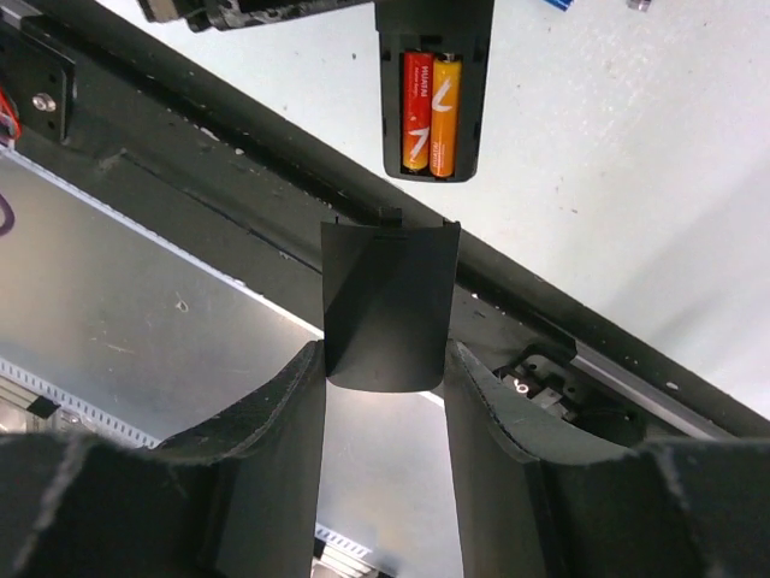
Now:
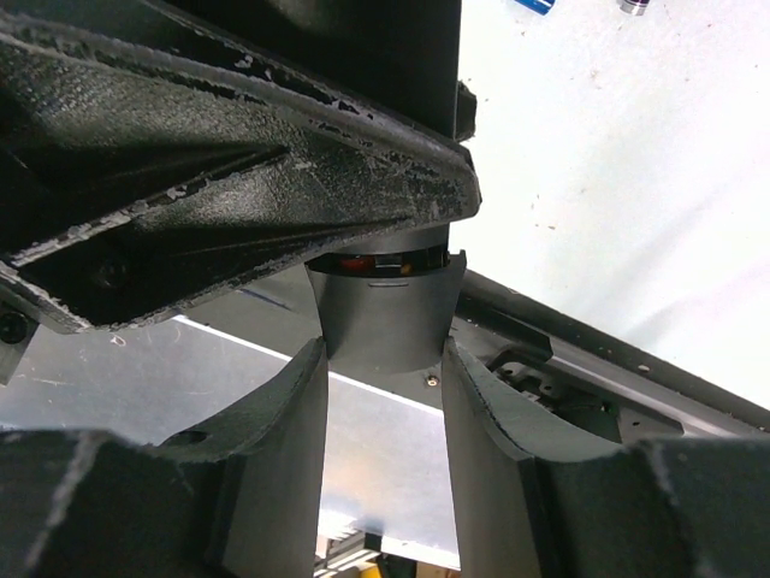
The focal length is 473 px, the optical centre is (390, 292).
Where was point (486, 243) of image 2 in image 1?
[515, 225]
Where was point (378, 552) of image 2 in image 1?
out of view
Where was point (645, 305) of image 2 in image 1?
[666, 303]
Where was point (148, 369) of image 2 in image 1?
[202, 340]
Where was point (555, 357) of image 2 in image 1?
[579, 357]
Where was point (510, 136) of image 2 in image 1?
[538, 120]
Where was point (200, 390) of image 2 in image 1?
[243, 369]
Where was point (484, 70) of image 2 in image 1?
[516, 61]
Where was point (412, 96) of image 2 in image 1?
out of view
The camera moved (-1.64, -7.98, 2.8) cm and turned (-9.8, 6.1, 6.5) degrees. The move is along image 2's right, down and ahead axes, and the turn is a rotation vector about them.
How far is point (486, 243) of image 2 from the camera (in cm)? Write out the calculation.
In image 1: (515, 225)
Lens distortion: small
Without the rotation = (515, 225) rotated by (9.8, -6.1, -6.5) degrees = (453, 131)
Disparity in y = 131 - 243 = -112 px
Pixels from centre = 131 - 292 = -161 px
Depth = (focal length * move down - pixels from centre * move ahead) / disparity = (473 * (-7.98) - (-161) * 2.8) / (-112) = (-3774.54 - (-450.8)) / (-112) = -3323.74 / (-112) = 29.7 cm
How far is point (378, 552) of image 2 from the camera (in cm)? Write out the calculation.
In image 1: out of view, so can't triangulate
Depth ~ 74.6 cm
